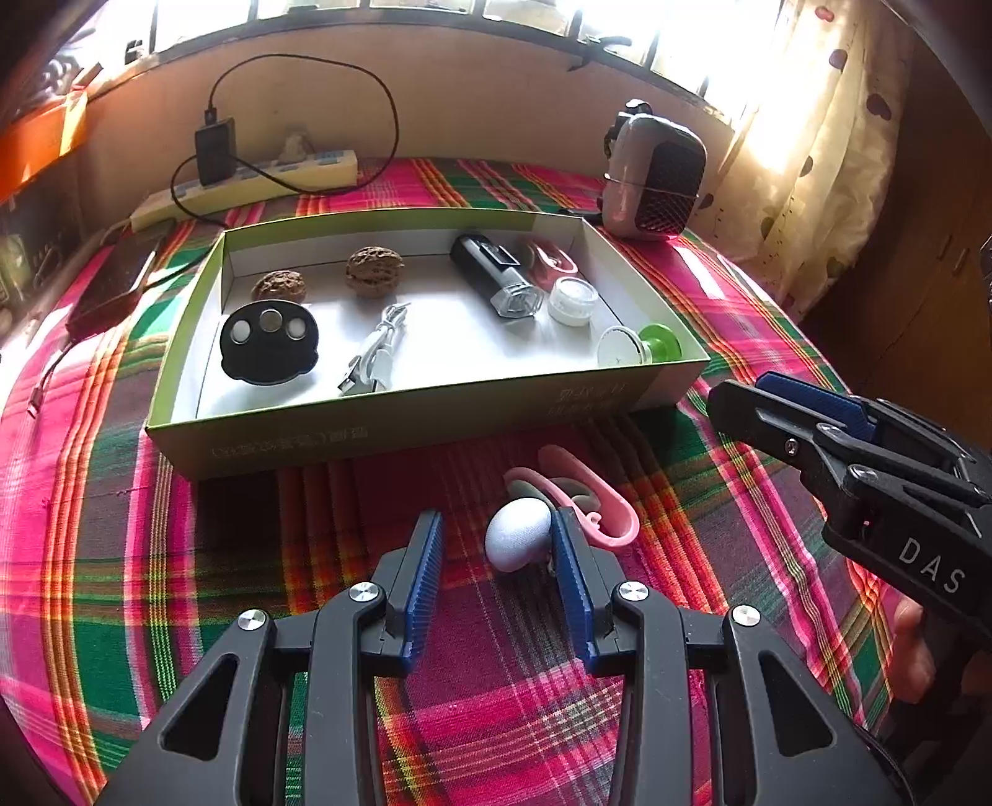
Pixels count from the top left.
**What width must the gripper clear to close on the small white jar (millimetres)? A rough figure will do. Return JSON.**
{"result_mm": 27}

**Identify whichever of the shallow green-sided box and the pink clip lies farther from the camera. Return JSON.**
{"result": "pink clip"}

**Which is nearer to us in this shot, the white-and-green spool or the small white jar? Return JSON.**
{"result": "white-and-green spool"}

